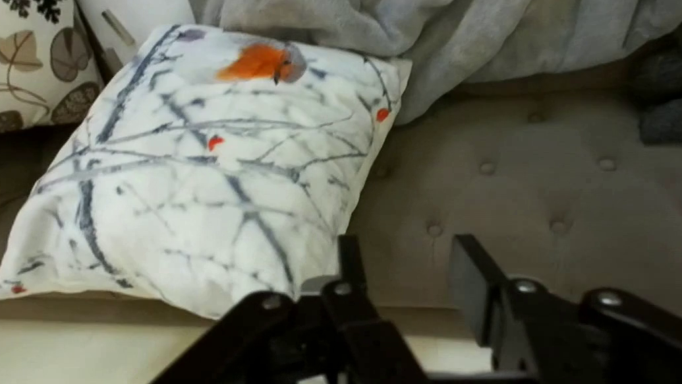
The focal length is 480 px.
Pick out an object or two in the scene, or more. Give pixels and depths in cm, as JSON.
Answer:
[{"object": "tufted brown fabric sofa", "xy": [521, 217], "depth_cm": 62.0}]

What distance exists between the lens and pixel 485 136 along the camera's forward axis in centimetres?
72.0

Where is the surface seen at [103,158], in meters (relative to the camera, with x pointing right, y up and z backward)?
(-0.265, 0.037, -0.529)

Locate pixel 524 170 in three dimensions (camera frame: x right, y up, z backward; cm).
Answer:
(24.8, 2.9, -66.7)

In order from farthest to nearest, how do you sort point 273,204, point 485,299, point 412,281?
point 412,281 > point 273,204 > point 485,299

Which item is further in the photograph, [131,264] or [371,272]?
[371,272]

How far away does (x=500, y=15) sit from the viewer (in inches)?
24.55

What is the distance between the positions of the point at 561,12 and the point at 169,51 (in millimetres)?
510

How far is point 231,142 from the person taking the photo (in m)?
0.52

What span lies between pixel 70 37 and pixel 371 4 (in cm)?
44.4

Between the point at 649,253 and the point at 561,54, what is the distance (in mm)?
280

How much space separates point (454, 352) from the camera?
658 mm

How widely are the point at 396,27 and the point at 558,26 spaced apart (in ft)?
0.70

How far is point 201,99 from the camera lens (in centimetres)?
55.9

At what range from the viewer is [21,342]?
0.79m

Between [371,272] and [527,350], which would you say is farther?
[371,272]

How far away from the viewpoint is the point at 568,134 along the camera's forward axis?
70.5cm

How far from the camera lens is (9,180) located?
0.83m
